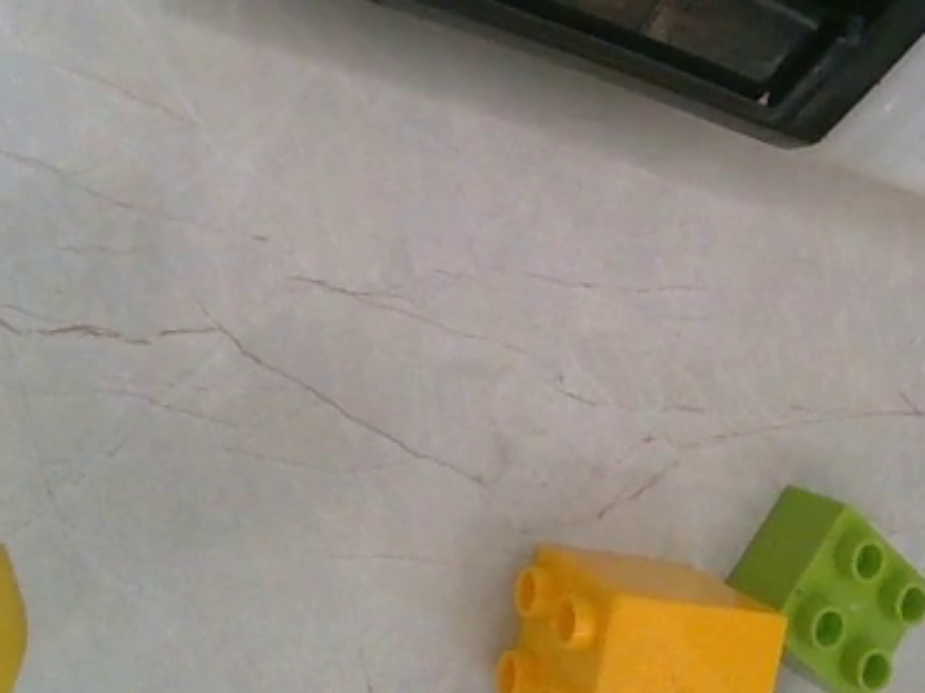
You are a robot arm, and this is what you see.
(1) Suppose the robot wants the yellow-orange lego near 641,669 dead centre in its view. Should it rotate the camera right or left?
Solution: Right
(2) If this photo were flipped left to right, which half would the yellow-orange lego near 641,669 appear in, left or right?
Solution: Left
